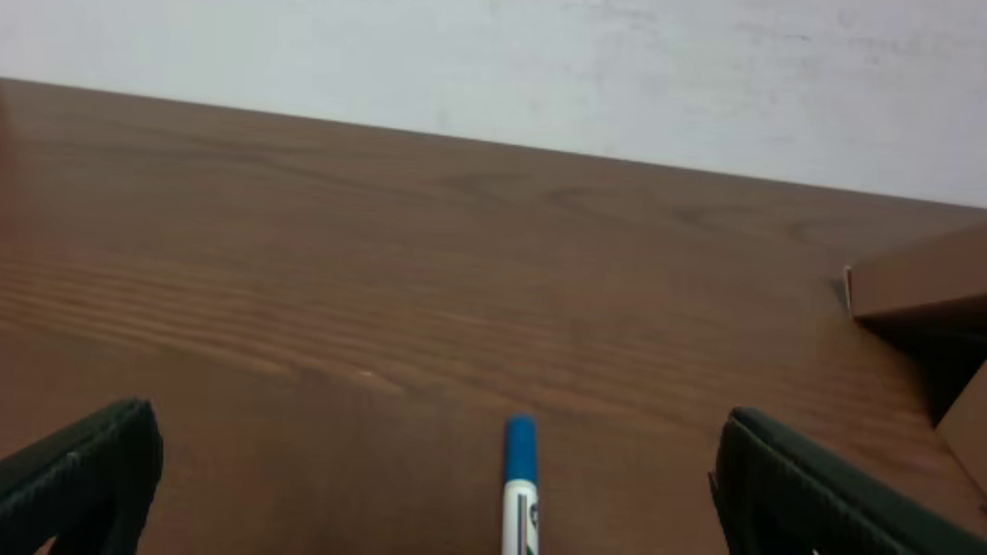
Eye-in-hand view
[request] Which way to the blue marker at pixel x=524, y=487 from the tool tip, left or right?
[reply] Right.
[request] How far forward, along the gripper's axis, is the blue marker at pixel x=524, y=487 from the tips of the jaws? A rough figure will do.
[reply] Roughly 11 cm.
